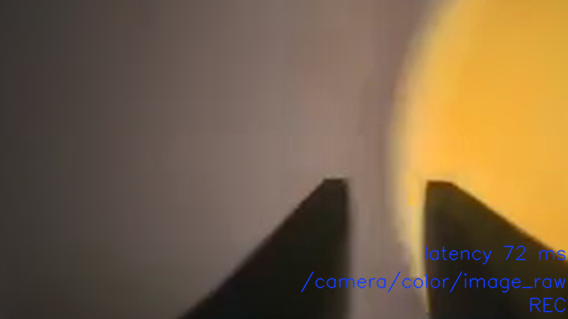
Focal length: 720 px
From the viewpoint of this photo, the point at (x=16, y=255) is 0.25 m away.
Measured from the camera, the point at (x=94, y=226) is 0.25 m away.
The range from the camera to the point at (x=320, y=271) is 0.08 m.
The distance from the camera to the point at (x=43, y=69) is 0.23 m.
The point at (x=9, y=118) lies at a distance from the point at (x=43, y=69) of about 0.02 m.
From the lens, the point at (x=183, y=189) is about 0.24 m away.
